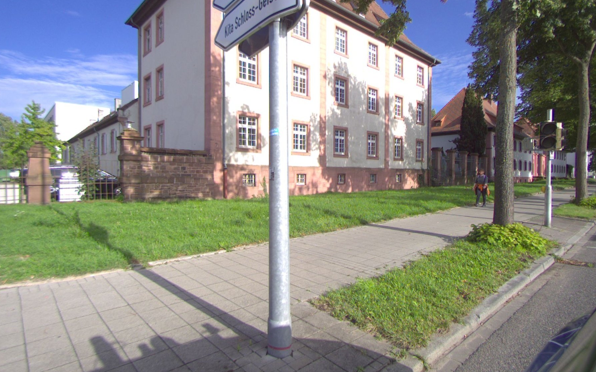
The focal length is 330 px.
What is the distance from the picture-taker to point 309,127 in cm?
1997

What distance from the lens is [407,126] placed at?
2810 centimetres

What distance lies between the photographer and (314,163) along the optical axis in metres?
20.4

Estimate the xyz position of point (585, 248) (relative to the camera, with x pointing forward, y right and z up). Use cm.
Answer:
(721, 619, -129)

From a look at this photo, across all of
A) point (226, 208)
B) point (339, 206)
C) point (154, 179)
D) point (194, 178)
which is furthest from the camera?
point (194, 178)

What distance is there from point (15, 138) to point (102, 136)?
7.08m

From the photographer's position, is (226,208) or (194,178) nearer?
(226,208)

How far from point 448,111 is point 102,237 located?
5150 cm

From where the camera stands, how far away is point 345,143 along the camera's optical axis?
22.6 metres

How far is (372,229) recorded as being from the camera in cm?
815

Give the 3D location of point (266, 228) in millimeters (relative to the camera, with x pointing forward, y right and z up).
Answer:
(7646, -725, -937)

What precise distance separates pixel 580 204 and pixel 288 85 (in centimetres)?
1669

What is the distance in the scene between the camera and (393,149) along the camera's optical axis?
2653 cm

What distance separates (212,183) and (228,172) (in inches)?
45.4

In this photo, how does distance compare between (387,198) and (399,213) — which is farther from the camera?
(387,198)

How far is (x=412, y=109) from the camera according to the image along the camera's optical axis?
2856 centimetres

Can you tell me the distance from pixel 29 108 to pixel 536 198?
1619 inches

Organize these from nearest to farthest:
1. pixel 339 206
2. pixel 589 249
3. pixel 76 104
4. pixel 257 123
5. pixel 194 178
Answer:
pixel 589 249 → pixel 339 206 → pixel 194 178 → pixel 257 123 → pixel 76 104

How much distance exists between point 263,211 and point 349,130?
14.8m

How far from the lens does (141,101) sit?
2267cm

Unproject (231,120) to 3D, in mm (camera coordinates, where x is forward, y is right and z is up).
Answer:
(16201, -3311, 3126)

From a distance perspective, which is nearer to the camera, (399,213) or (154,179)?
(399,213)

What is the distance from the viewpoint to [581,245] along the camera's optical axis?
7.53 meters
